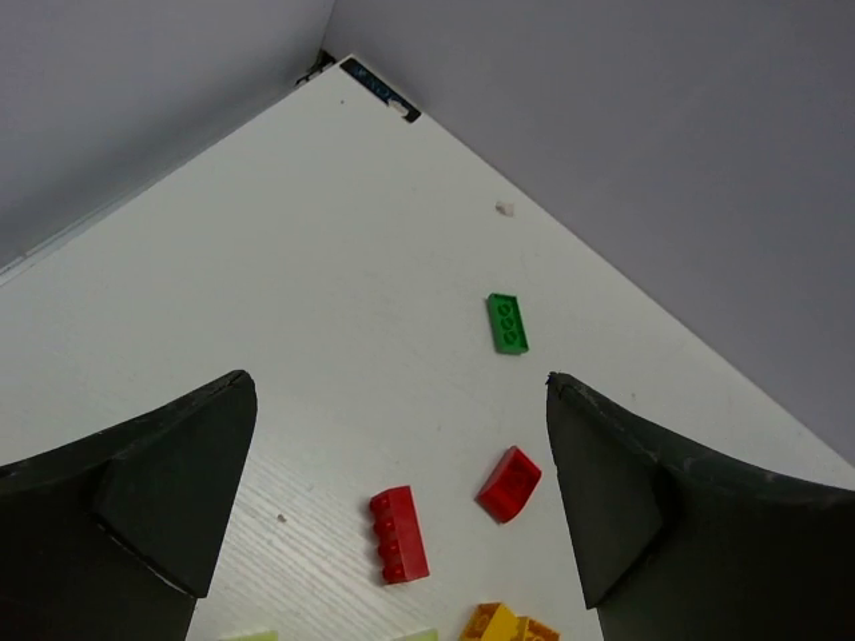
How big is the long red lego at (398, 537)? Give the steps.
Real size ≈ 6.2 cm
Endpoints: (388, 488), (407, 580)
Size in the image = sqrt((407 - 388)^2 + (580 - 488)^2) = 94 px
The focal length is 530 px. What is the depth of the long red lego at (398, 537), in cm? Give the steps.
Distance = focal length * real size / size in the image = 530 * 6.2 / 94 = 35.0 cm
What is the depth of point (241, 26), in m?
0.481
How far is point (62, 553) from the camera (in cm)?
7.0
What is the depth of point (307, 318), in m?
0.453
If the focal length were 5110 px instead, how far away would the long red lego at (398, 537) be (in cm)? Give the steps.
Distance = focal length * real size / size in the image = 5110 * 6.2 / 94 = 337.0 cm
